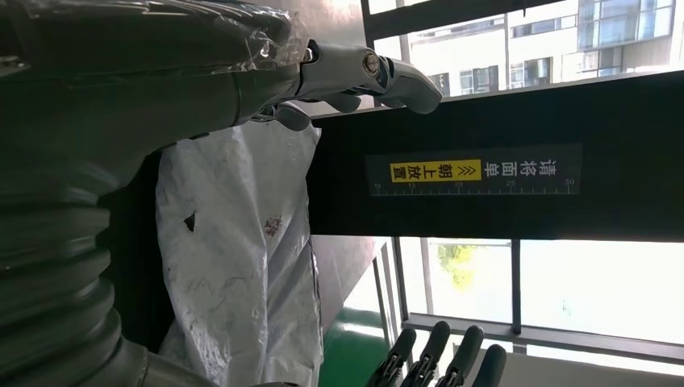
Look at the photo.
Input: How far is pixel (423, 118) from where the picture was taken?
A) 0.167 metres
B) 0.342 metres
Output: B
